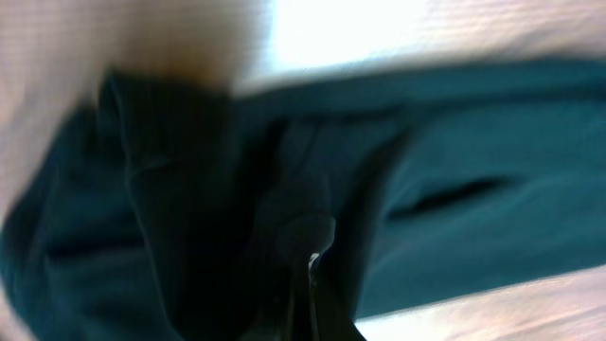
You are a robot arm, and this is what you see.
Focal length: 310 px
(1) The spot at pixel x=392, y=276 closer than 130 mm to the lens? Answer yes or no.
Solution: no
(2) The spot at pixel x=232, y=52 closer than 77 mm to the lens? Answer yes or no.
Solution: no
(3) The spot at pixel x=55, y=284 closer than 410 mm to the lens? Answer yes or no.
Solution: yes
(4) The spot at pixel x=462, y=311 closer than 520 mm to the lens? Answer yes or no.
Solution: yes
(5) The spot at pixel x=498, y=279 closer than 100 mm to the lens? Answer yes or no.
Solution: no
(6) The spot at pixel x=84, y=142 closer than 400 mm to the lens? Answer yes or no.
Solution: yes
